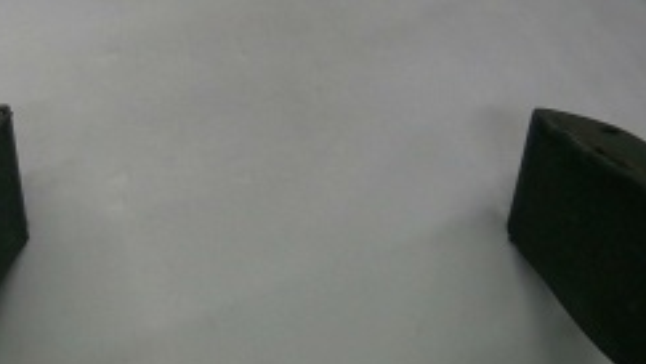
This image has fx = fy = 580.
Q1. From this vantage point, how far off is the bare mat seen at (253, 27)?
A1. 15.3 cm

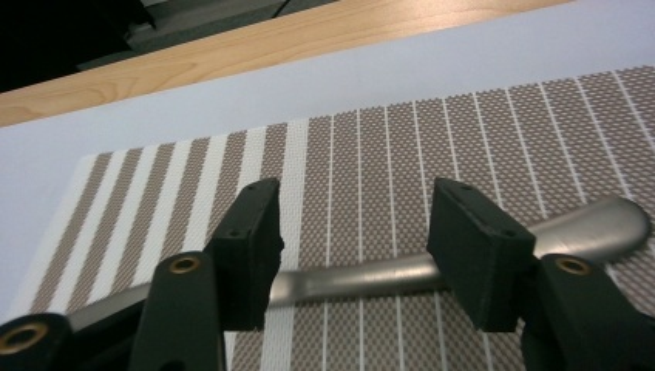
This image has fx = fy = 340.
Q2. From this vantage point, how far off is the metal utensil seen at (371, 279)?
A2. 11.5 cm

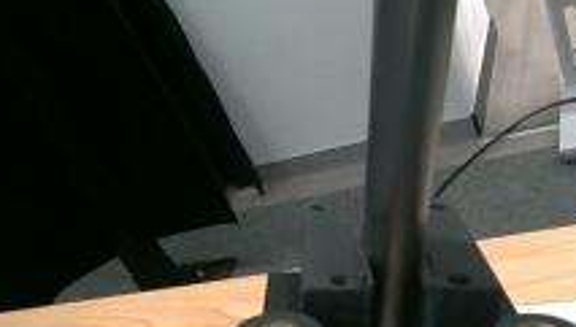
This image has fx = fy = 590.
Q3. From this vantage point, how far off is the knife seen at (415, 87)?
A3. 7.3 cm

